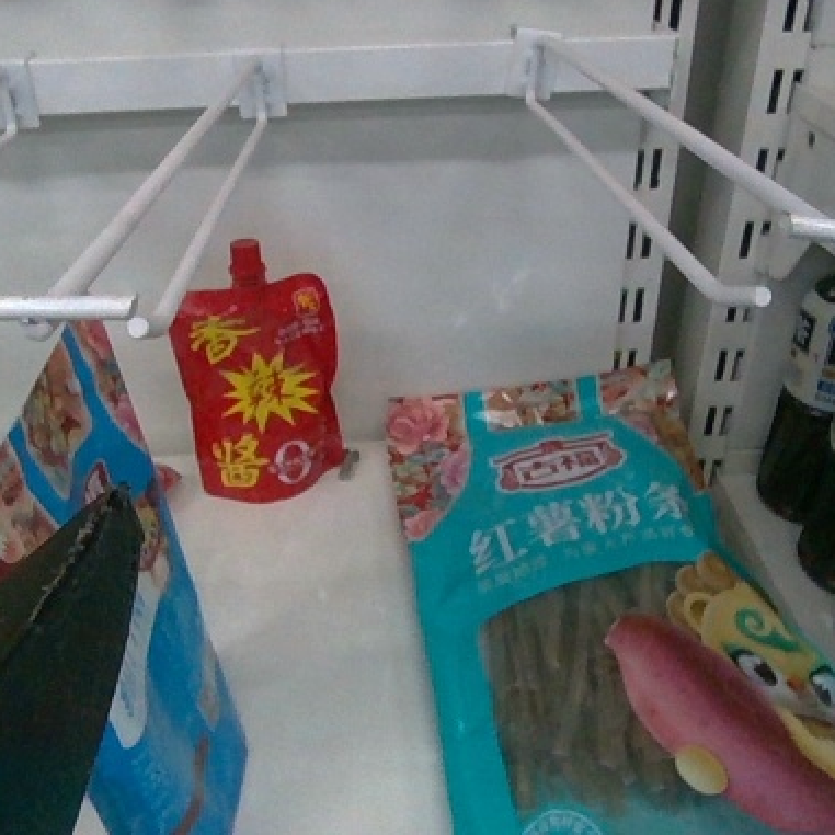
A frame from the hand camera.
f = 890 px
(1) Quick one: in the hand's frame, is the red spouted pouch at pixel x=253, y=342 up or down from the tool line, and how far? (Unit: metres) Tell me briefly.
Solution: The gripper should go 0.202 m down.
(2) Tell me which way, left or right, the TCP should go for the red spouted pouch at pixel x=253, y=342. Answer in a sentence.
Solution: The side of the gripper that the red spouted pouch at pixel x=253, y=342 is on is the left.
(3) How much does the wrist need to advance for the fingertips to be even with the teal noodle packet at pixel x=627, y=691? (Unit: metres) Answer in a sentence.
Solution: Along where the gripper points, the separation between its tips and the teal noodle packet at pixel x=627, y=691 is 0.179 m.
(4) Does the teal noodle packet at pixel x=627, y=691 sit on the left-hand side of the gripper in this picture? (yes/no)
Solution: No.
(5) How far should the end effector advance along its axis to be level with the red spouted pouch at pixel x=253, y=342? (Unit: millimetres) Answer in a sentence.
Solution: The axial distance from the jaws to the red spouted pouch at pixel x=253, y=342 is 374 mm.
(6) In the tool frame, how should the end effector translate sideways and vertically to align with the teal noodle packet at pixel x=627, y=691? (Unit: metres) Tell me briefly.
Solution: Go 0.086 m to the right and 0.265 m down.
